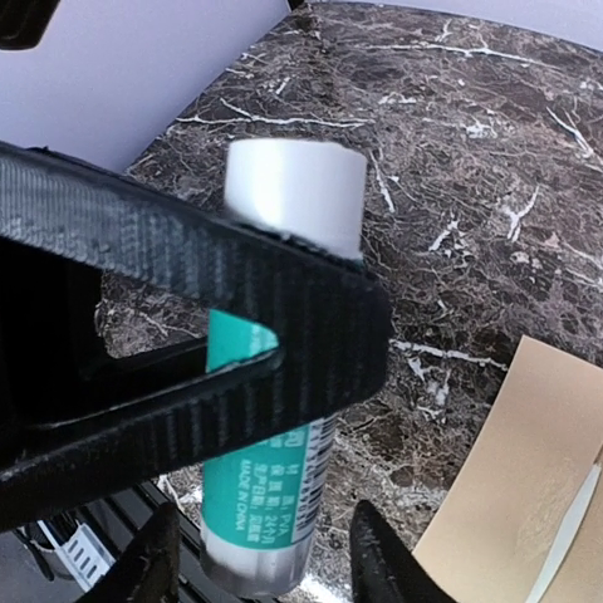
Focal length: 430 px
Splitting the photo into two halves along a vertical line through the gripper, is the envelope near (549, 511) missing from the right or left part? left
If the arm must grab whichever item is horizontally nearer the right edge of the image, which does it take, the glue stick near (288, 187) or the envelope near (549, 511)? the envelope
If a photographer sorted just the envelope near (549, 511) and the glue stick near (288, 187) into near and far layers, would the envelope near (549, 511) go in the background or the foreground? the background
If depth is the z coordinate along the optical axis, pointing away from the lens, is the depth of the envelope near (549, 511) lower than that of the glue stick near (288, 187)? no
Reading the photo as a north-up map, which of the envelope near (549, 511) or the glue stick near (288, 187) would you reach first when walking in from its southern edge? the envelope
